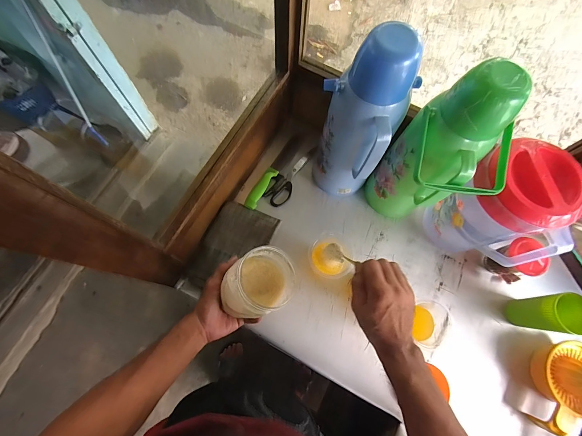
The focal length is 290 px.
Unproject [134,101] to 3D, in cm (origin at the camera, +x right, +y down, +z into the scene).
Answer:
(-82.5, -61.8, 151.0)

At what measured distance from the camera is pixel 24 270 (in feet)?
4.89

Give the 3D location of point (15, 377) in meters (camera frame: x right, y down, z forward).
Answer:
(-1.287, 0.743, 1.335)

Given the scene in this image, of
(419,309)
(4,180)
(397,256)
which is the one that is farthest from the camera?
(397,256)

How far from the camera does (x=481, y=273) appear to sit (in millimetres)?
675

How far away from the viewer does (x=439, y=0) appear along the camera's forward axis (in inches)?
84.80

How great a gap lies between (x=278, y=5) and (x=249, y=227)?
1.413 ft

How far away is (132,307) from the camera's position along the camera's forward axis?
1455 mm

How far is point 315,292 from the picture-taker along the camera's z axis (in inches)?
25.21

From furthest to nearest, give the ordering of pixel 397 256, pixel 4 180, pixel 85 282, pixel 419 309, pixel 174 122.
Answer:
pixel 174 122
pixel 85 282
pixel 397 256
pixel 419 309
pixel 4 180

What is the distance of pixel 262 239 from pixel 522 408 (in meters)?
0.65

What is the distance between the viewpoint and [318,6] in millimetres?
2312

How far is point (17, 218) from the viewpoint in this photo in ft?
0.78

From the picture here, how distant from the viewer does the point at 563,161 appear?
460 millimetres

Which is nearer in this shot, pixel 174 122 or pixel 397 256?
pixel 397 256

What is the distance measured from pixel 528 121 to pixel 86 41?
232.3cm

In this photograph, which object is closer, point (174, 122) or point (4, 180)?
point (4, 180)

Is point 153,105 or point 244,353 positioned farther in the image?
point 153,105

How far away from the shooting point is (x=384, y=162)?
1.983ft

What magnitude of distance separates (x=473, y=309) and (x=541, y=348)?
0.16 metres

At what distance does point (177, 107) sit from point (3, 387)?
1.70 meters

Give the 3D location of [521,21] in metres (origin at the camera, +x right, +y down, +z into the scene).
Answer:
(1.650, -1.406, 2.046)

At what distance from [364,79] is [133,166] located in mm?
1693
